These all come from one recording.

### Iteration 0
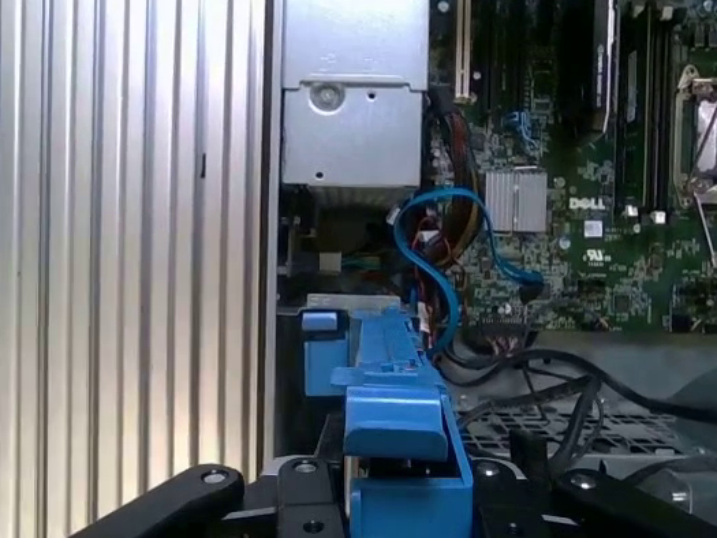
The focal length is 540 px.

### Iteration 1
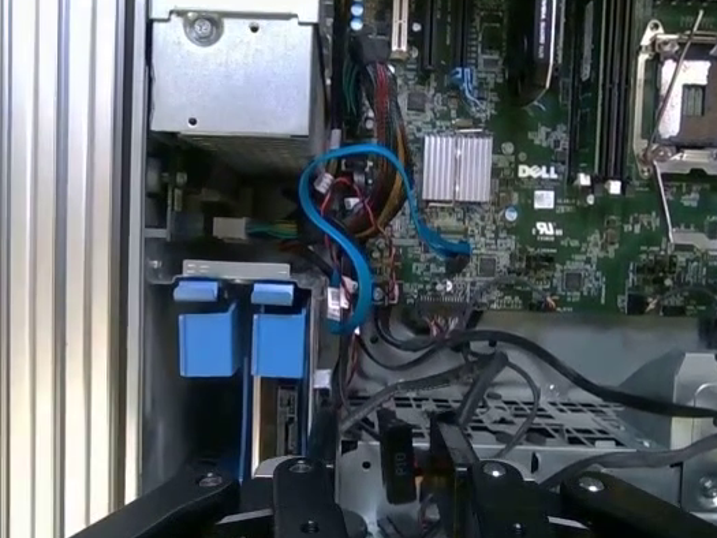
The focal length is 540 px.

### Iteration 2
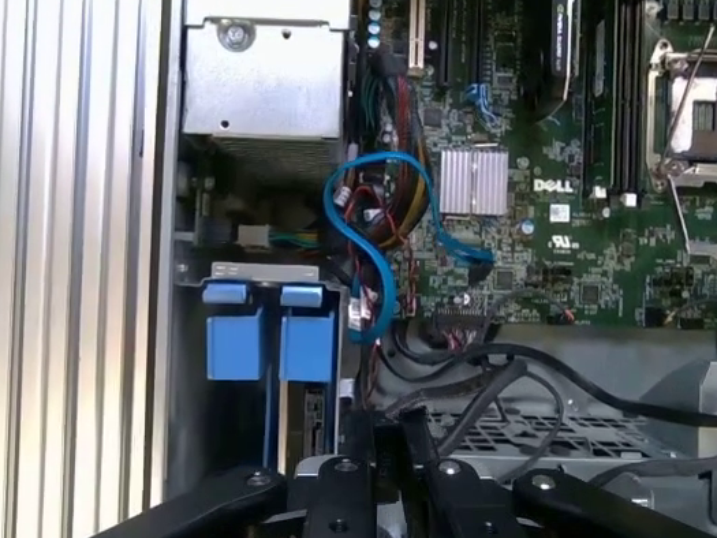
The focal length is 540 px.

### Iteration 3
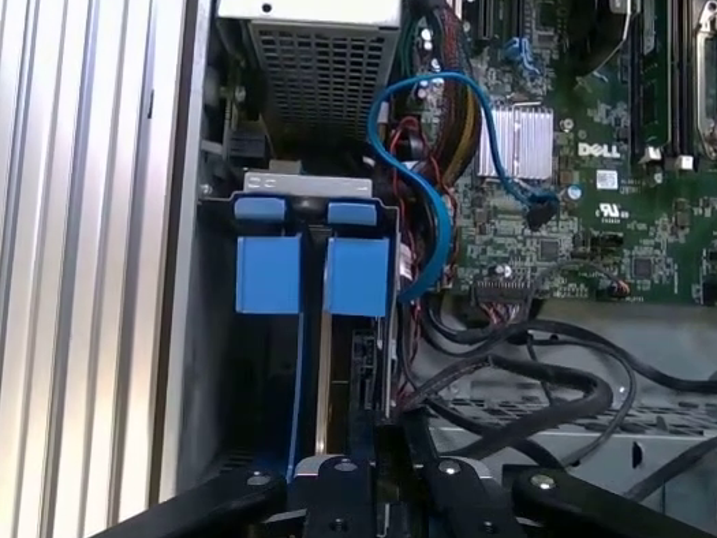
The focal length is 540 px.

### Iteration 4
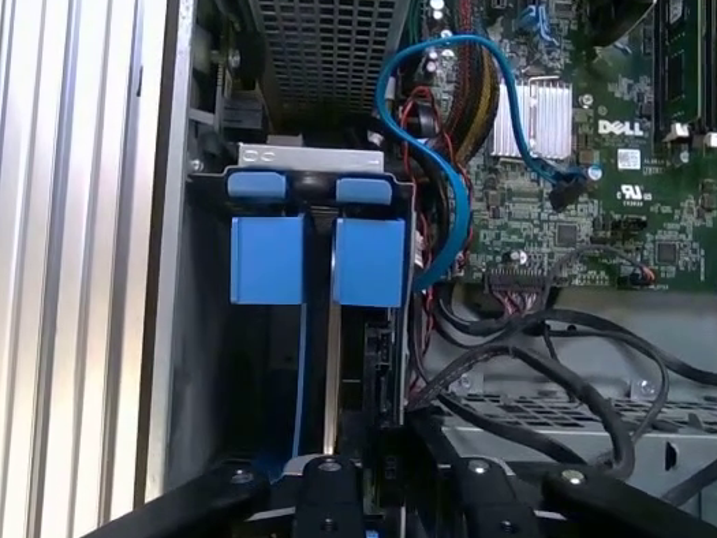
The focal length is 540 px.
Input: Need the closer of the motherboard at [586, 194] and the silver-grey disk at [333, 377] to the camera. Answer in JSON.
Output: {"result": "silver-grey disk"}
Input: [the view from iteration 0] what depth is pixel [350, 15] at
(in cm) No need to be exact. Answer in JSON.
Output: {"result_cm": 24}
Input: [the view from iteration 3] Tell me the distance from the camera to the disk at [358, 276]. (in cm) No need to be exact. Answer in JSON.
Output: {"result_cm": 18}
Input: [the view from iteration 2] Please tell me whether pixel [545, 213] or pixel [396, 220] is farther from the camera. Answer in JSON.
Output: {"result": "pixel [545, 213]"}
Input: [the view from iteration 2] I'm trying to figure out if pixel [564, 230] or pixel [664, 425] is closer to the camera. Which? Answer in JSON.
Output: {"result": "pixel [664, 425]"}
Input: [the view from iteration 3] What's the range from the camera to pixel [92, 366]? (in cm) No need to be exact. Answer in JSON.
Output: {"result_cm": 33}
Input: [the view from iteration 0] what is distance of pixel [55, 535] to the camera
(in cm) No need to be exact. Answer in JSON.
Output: {"result_cm": 40}
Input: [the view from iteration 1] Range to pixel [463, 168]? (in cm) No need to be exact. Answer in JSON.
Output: {"result_cm": 35}
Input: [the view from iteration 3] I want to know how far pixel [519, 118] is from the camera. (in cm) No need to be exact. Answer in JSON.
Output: {"result_cm": 33}
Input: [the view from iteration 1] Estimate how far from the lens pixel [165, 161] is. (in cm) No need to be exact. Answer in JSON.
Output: {"result_cm": 23}
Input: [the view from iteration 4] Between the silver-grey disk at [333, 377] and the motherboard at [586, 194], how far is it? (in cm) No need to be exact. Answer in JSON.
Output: {"result_cm": 21}
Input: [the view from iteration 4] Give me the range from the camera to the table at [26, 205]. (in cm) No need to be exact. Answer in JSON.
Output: {"result_cm": 31}
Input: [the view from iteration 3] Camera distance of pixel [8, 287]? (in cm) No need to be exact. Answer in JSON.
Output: {"result_cm": 32}
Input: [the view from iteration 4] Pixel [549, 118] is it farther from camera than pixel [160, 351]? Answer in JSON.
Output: {"result": true}
